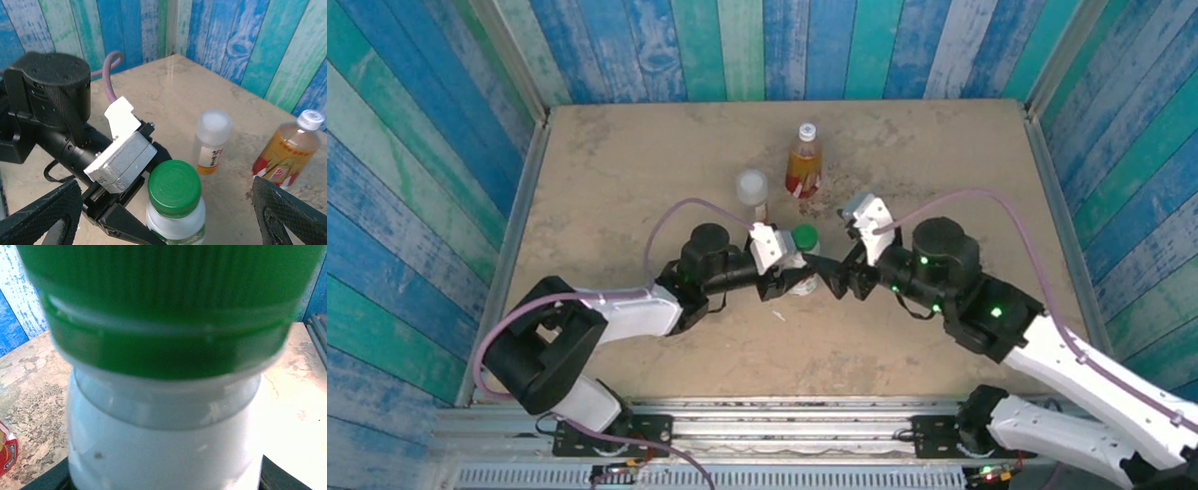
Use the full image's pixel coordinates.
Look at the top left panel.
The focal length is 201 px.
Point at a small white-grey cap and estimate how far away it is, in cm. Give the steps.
Position in the image: (310, 120)
Edges: (304, 129), (316, 110)
Apparent size = sqrt((316 - 304)**2 + (129 - 110)**2) = 22 px
True size ~ 3.5 cm
Depth = focal length * true size / apparent size = 201 * 3.5 / 22 = 32.0 cm
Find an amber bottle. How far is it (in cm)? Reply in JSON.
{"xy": [285, 153], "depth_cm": 33.0}
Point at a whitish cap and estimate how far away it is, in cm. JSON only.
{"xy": [214, 122], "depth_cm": 33.4}
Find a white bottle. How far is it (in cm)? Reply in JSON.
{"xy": [176, 227], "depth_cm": 16.3}
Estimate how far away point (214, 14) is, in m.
0.685
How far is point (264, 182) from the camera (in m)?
0.085
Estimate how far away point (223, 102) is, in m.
0.626
